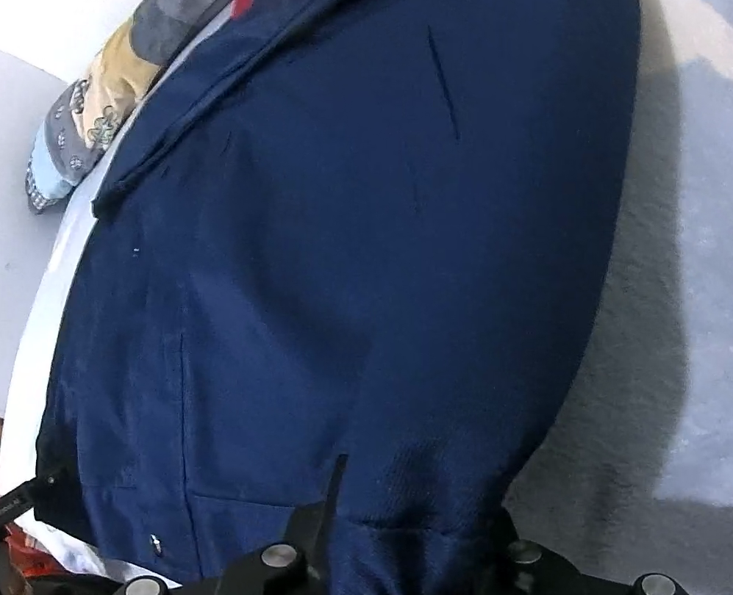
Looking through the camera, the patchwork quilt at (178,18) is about 24 in away.
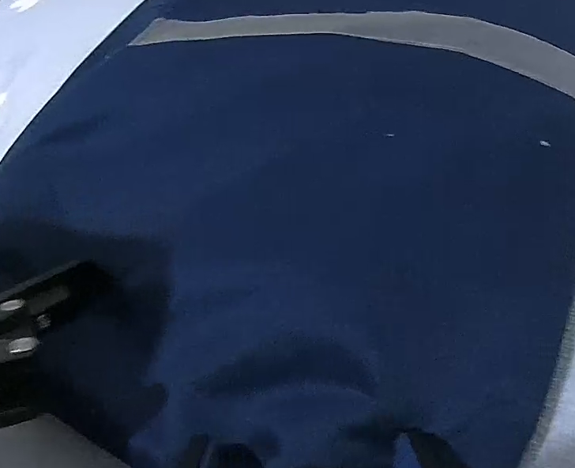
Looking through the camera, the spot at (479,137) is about 6 in away.
